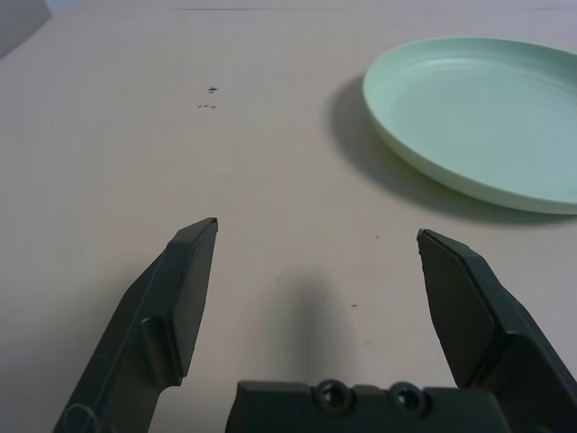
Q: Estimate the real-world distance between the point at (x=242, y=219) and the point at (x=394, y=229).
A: 8.5 cm
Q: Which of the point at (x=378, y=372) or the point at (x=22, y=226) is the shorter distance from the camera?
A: the point at (x=378, y=372)
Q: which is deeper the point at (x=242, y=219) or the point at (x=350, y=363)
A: the point at (x=242, y=219)
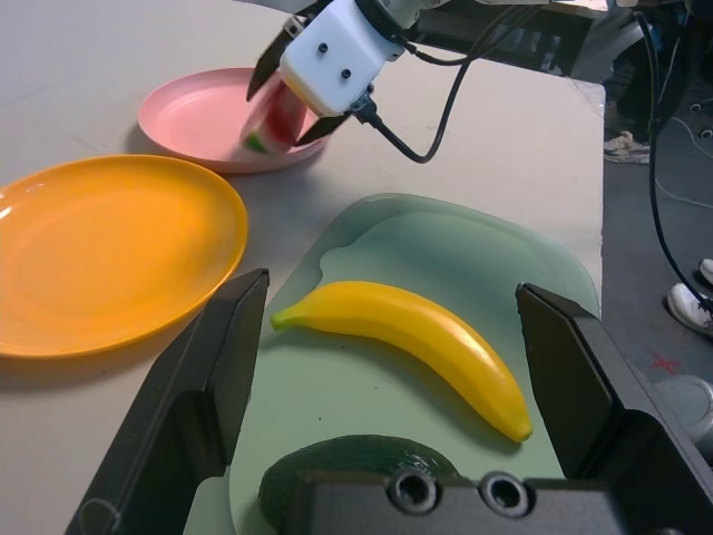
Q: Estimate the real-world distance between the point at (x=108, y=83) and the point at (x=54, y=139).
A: 11.8 cm
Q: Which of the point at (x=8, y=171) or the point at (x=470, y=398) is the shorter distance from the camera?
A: the point at (x=470, y=398)
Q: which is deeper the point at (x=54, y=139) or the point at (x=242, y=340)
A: the point at (x=54, y=139)
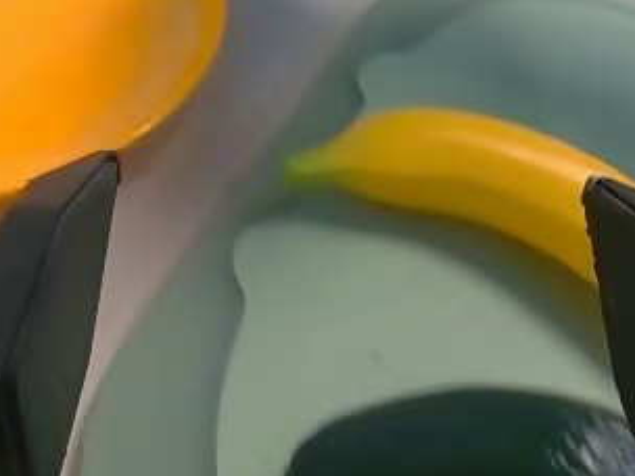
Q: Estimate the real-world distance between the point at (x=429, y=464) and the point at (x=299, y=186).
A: 11.5 cm
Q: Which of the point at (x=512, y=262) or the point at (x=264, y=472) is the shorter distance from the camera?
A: the point at (x=264, y=472)
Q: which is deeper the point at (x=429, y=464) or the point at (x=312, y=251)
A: the point at (x=312, y=251)
